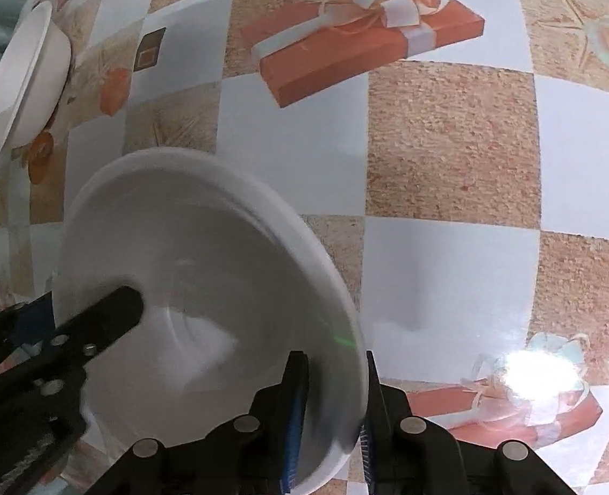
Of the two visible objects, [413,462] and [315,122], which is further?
[315,122]

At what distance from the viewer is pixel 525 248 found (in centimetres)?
10.3

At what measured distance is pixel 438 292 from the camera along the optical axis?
0.12m

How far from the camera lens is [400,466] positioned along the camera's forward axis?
58 mm

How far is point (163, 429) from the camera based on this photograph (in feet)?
0.41

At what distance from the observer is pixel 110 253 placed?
121mm

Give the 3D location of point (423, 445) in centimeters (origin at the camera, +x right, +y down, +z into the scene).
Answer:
(2.5, 4.2, 5.8)

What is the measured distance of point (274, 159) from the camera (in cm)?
13.5

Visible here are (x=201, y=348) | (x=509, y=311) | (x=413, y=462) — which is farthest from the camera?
(x=201, y=348)

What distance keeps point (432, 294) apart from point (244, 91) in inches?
4.67

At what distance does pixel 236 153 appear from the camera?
141 millimetres

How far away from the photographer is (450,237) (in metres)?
0.11

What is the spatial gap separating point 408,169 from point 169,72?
135 millimetres

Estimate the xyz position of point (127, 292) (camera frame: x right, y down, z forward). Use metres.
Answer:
(-0.076, 0.018, 0.127)

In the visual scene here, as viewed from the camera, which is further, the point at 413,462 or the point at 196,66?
the point at 196,66

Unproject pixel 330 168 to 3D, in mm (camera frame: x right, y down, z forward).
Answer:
(10, -31, 127)

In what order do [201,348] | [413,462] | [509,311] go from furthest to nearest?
[201,348] → [509,311] → [413,462]

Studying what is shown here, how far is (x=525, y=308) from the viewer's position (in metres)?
0.10

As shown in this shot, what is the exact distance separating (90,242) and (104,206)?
19mm

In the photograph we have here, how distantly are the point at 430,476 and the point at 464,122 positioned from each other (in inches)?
4.54

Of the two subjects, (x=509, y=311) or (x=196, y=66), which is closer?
(x=509, y=311)

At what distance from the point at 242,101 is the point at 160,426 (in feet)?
0.49
